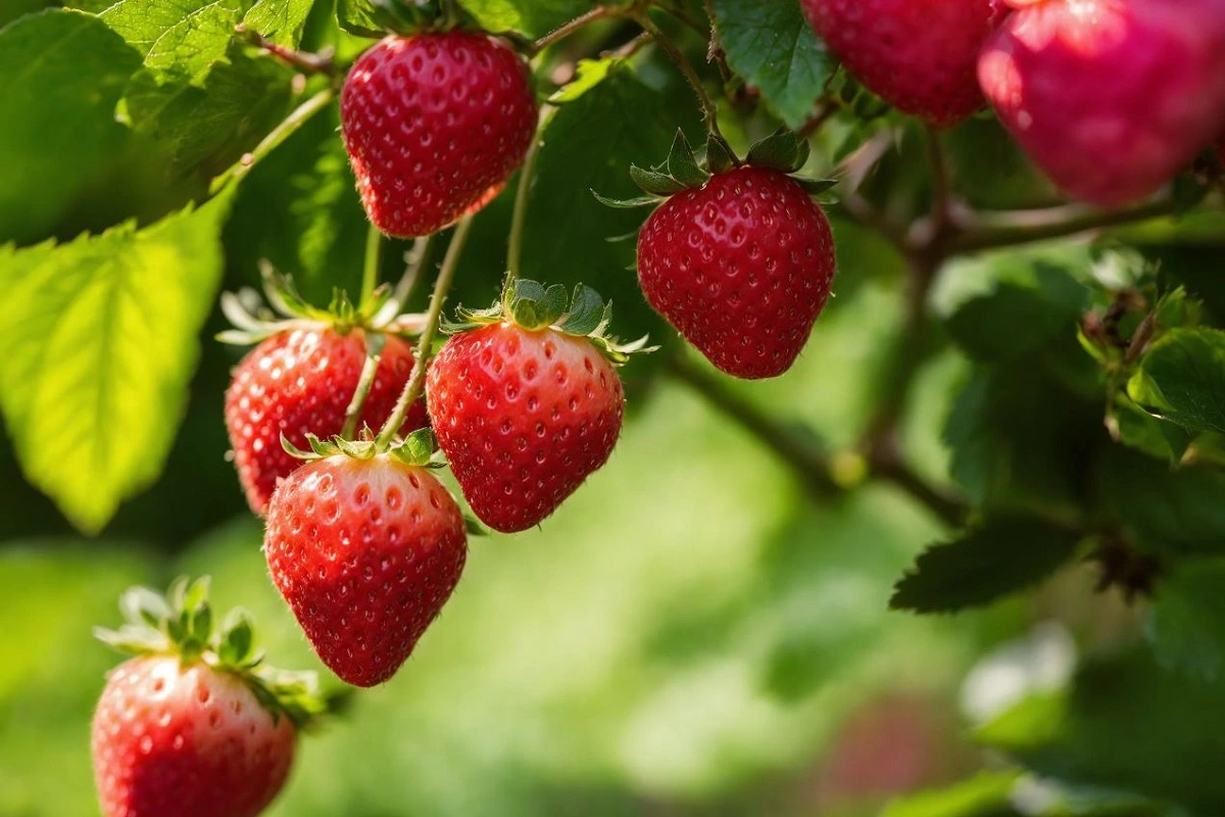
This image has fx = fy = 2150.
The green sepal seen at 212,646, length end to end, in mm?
about 43 millimetres
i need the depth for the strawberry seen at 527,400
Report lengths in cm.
about 34.1 centimetres
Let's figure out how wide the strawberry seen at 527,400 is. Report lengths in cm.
about 3.2 centimetres
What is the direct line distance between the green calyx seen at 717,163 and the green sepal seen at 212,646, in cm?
about 13.4 centimetres
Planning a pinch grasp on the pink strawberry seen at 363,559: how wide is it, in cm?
about 3.2 centimetres
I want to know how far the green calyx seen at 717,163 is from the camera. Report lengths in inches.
about 13.4 inches
